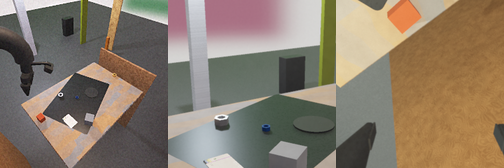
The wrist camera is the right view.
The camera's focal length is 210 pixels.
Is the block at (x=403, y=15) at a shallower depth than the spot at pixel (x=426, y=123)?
yes
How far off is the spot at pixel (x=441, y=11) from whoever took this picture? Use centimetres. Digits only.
36.6
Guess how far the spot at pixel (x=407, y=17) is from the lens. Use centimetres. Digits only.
32.7
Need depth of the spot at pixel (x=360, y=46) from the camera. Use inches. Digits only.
14.9
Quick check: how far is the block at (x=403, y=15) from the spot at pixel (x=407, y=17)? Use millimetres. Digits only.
6
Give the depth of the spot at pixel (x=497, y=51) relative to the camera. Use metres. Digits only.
0.512
